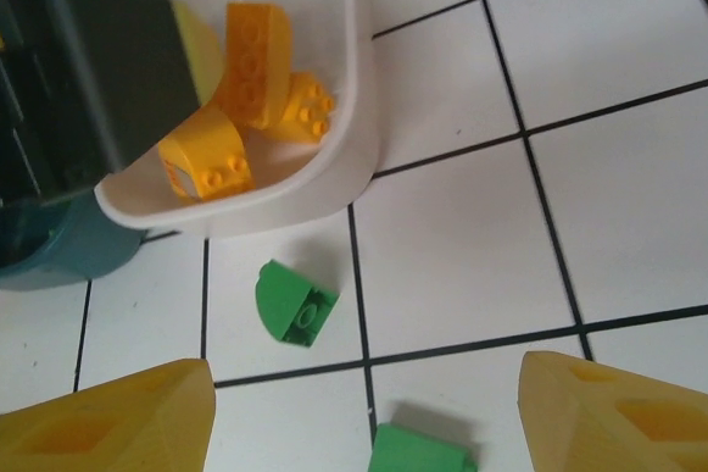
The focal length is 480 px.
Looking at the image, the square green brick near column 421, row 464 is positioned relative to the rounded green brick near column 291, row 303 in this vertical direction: down.
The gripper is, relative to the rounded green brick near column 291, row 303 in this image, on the right.
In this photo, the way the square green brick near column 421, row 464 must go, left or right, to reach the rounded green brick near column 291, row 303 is left.
